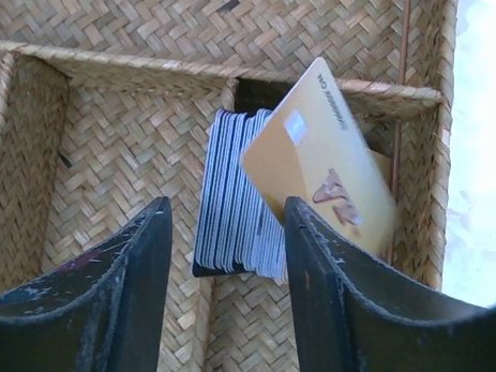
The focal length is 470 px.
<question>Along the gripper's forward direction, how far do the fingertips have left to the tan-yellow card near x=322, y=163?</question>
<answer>Roughly 0.016 m</answer>
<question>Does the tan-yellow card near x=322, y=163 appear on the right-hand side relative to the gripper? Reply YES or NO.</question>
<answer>YES</answer>
